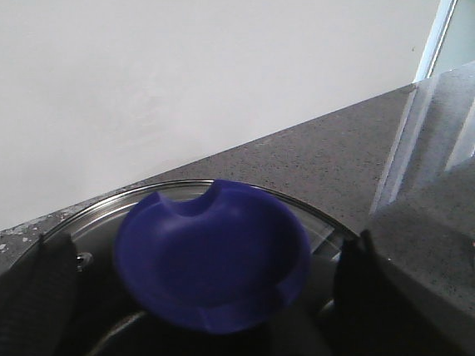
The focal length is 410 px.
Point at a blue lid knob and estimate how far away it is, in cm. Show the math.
Position in the image: (214, 254)
Endpoints: (121, 276), (309, 240)
Size in the image = √((309 - 121)² + (276 - 240)²) = 191 px
Physical size ≈ 5.9 cm
Depth = focal length · physical size / size in the image = 410 · 5.9 / 191 = 12.7 cm
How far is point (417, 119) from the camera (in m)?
0.592
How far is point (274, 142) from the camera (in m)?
0.541
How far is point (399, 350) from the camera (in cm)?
7.5
